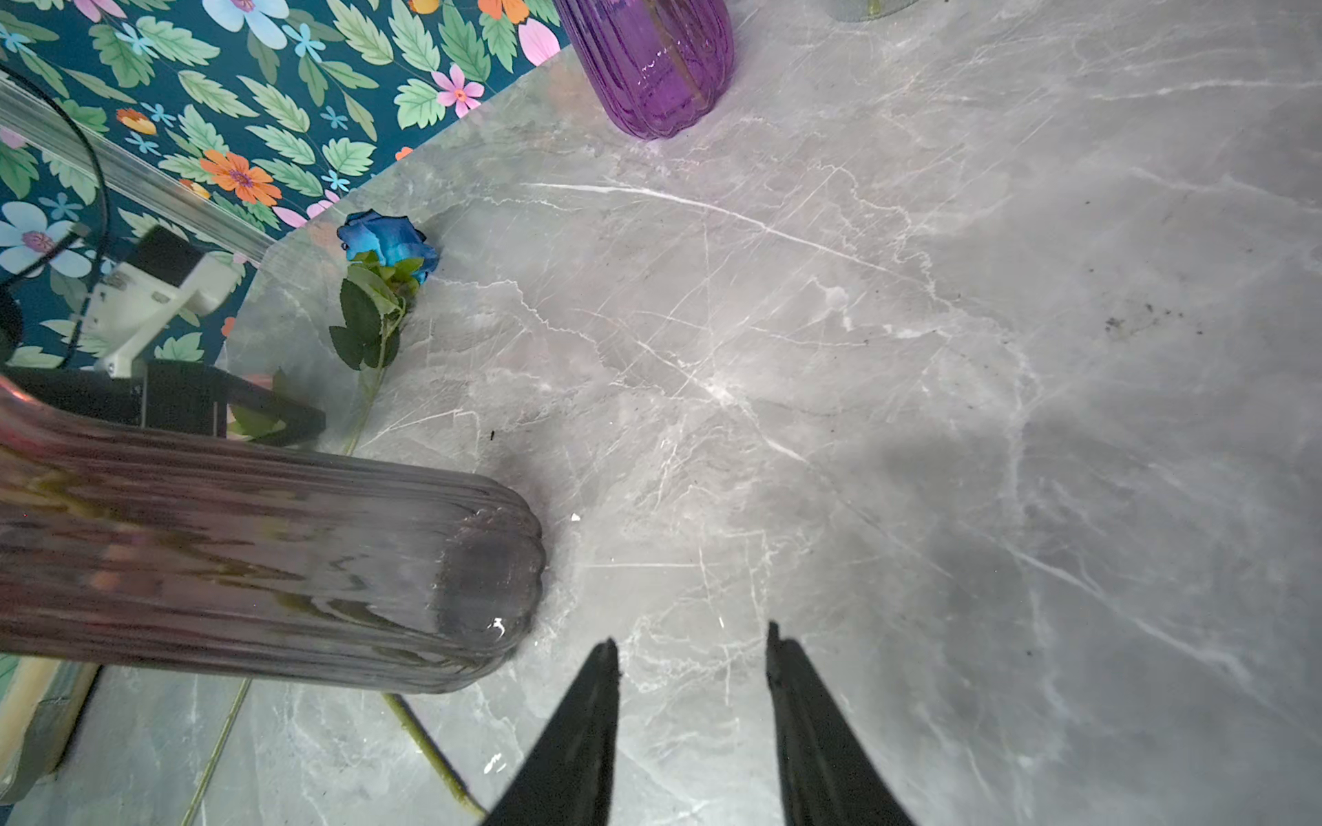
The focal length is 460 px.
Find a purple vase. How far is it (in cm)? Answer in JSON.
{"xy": [654, 47], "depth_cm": 30.7}
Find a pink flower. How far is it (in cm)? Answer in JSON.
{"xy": [456, 93], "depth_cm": 56.6}
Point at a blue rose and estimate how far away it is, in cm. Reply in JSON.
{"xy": [379, 233], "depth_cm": 40.4}
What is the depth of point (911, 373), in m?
0.20
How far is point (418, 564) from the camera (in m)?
0.21
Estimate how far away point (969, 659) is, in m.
0.16
